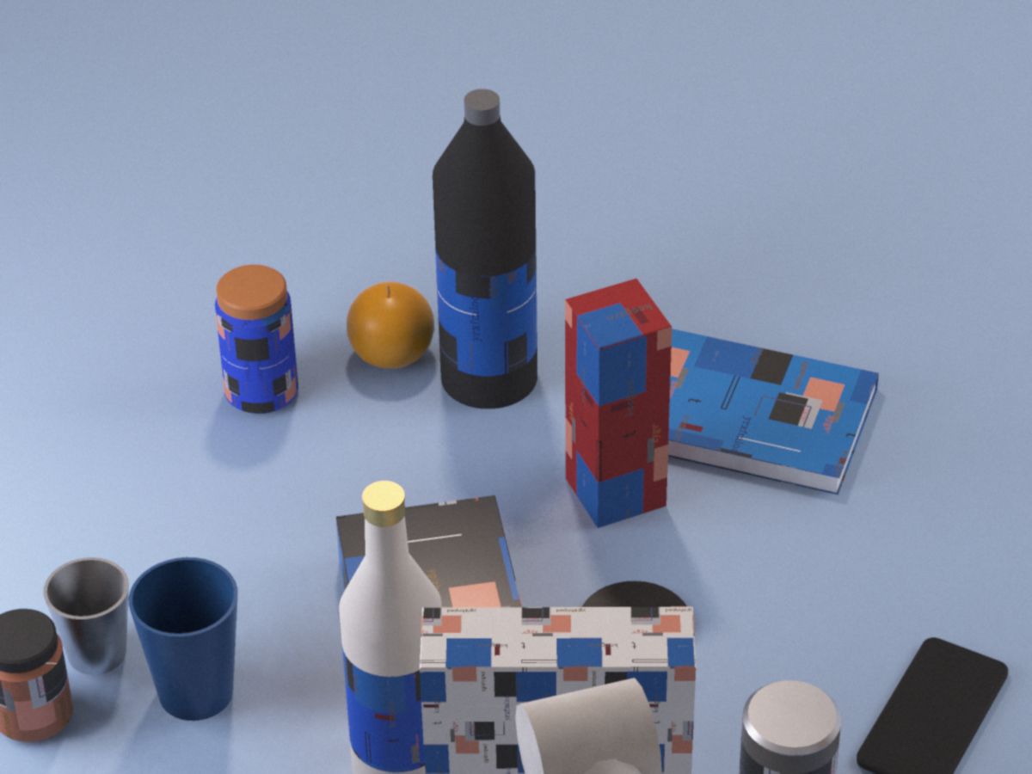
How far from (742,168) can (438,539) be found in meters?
0.633

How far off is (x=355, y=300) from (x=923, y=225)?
565 millimetres

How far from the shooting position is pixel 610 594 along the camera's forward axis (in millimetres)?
2372

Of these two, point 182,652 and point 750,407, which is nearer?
point 182,652

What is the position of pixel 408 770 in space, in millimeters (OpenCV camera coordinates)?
(-82, 294, 2186)

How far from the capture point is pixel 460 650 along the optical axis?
75.75 inches

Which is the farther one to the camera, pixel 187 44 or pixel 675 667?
pixel 187 44

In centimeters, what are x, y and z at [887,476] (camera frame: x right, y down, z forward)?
(32.4, 7.8, 247.8)

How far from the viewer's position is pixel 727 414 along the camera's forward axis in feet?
8.230

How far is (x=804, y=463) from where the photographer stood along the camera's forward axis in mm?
2460

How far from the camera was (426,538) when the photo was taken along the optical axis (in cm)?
235.3

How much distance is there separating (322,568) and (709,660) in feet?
1.114

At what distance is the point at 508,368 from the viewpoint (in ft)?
8.268

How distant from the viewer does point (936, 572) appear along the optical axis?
2.391 meters

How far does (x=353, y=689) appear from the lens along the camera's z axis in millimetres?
2144

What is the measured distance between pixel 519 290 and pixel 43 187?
58.0 cm

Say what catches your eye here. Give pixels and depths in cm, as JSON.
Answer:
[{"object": "box", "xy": [617, 402], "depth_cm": 234.4}, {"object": "bottle", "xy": [385, 641], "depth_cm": 208.8}]

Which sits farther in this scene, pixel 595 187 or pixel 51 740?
pixel 595 187
